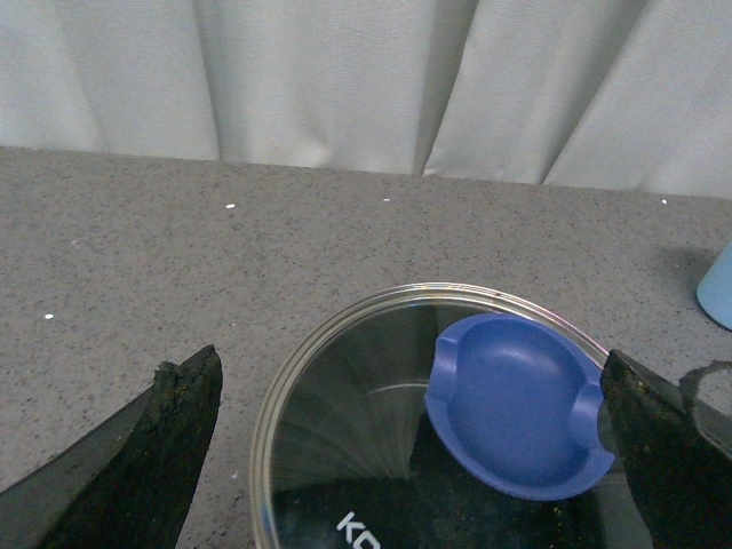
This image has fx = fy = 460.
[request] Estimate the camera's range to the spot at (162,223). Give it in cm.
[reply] Approximately 36.6 centimeters.
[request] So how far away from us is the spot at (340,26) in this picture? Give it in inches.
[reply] Approximately 13.4 inches.
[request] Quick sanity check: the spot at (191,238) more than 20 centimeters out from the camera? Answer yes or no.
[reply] Yes.
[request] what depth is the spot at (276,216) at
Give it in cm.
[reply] Approximately 38.6 centimeters.
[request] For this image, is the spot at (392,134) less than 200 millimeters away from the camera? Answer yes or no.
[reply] No.
